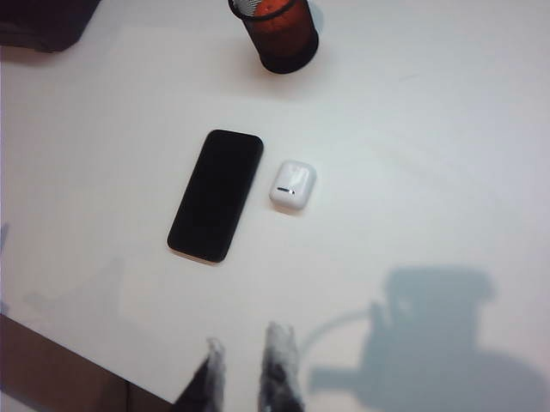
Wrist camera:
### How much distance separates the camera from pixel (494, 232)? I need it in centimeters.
about 38.2 centimeters

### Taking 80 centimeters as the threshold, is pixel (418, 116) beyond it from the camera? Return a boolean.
false

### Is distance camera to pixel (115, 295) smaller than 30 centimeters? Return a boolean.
false

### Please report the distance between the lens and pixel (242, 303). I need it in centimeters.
about 43.6 centimeters

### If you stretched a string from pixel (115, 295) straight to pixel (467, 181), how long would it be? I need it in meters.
about 0.430 meters

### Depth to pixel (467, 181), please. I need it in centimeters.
about 40.6 centimeters

